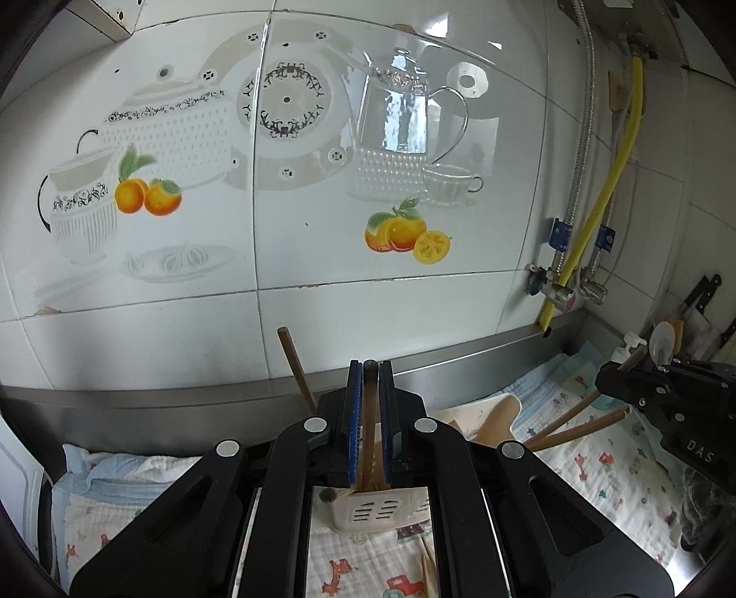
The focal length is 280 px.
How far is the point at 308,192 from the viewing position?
217 millimetres

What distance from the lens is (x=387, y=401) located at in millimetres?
92

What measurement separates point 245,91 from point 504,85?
0.264 meters

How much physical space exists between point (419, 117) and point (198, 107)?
0.616 feet

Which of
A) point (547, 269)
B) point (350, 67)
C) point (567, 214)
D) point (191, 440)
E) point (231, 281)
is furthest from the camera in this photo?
point (547, 269)

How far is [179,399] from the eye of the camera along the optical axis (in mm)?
236

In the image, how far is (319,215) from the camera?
0.229 meters

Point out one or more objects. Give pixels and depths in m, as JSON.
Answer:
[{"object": "wooden spatula", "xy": [499, 416], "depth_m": 0.261}, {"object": "cream slotted utensil holder", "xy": [382, 511], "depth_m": 0.197}, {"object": "dark brown chopstick", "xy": [369, 428], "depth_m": 0.112}]

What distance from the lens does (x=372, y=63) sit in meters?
0.178

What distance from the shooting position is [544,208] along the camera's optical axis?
12.92 inches

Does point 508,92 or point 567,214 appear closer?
point 508,92

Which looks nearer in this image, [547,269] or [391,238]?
[391,238]

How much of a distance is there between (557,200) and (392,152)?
0.277m

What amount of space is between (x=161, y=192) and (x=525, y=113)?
15.08 inches

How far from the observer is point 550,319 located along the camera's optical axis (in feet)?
1.446

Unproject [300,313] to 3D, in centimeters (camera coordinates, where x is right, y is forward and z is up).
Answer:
(-6.8, 26.8, -1.5)

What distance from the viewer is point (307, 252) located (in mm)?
241

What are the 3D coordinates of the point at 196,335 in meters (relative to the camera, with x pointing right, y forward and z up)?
(-0.168, 0.233, -0.036)
